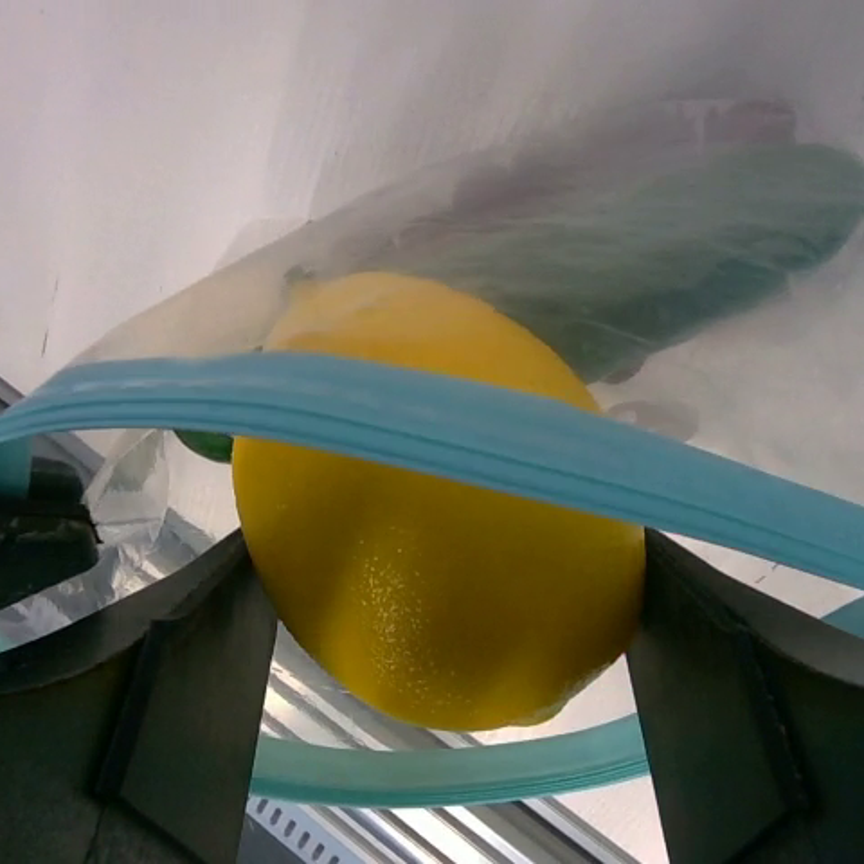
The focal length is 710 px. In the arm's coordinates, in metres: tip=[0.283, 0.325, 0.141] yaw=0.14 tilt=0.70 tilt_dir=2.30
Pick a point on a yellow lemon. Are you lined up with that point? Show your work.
Yellow lemon: pixel (414, 594)
Spot straight below the gripper: (448, 531)
Error right in the image ~ 0.015 m, after correcting for the viewing angle (in raw pixels, the point is left of the landing spot)
Error up in the image ~ 0.010 m, after correcting for the viewing angle (in raw pixels, the point is below the landing spot)
Image right, in the arm's axes = (cos(yaw), sin(yaw)) = (cos(0.14), sin(0.14)) = (0.990, 0.140)
Image up, in the arm's axes = (-sin(yaw), cos(yaw)) = (-0.140, 0.990)
Move = error right * image right + error up * image up = 0.015 * (0.990, 0.140) + 0.010 * (-0.140, 0.990) = (0.013, 0.012) m
New position = tip + move = (0.283, 0.325) + (0.013, 0.012) = (0.296, 0.337) m
Length of the move = sqrt(0.013**2 + 0.012**2) = 0.018 m
Lined up (within 0.02 m)? 0.018 < 0.02, so yes
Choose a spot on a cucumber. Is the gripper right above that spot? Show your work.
Cucumber: pixel (684, 243)
Spot straight below the gripper: (448, 531)
Error right in the image ~ 0.026 m
Error up in the image ~ 0.055 m
Image right, in the arm's axes = (cos(yaw), sin(yaw)) = (cos(0.14), sin(0.14)) = (0.990, 0.140)
Image up, in the arm's axes = (-sin(yaw), cos(yaw)) = (-0.140, 0.990)
Move = error right * image right + error up * image up = 0.026 * (0.990, 0.140) + 0.055 * (-0.140, 0.990) = (0.018, 0.058) m
New position = tip + move = (0.283, 0.325) + (0.018, 0.058) = (0.301, 0.383) m
Length of the move = sqrt(0.018**2 + 0.058**2) = 0.061 m
Lined up (within 0.02 m)? 0.061 >= 0.02, so no
